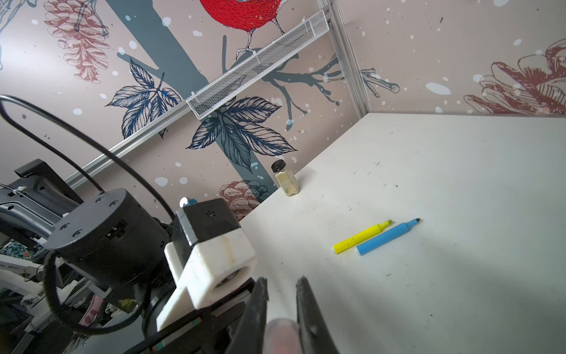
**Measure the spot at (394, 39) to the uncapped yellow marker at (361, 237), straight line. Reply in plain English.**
The estimated distance from the uncapped yellow marker at (361, 237) to the spot at (394, 39) is 54.0 centimeters.

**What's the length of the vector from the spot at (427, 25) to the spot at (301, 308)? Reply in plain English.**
A string stretched from the spot at (427, 25) to the spot at (301, 308) would measure 66.8 centimeters.

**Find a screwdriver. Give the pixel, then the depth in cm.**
I can't spot any screwdriver.

